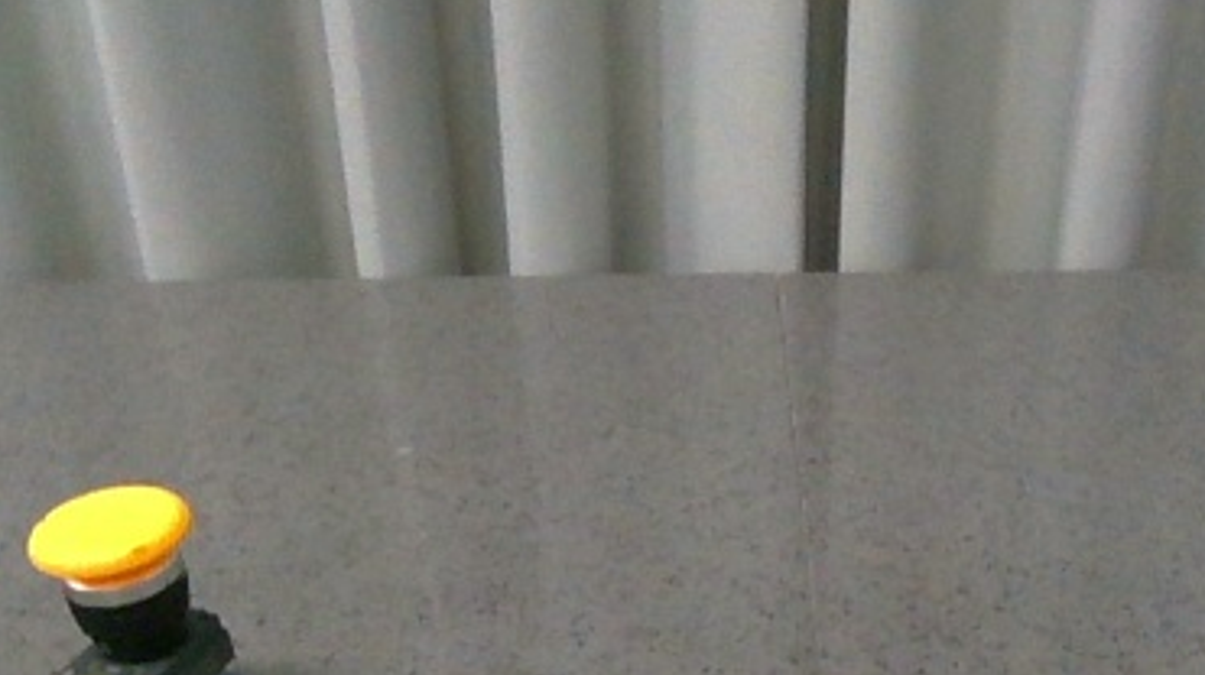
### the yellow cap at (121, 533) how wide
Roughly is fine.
Looks like 38 millimetres.

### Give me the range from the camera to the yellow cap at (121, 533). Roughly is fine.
It's about 318 millimetres away.

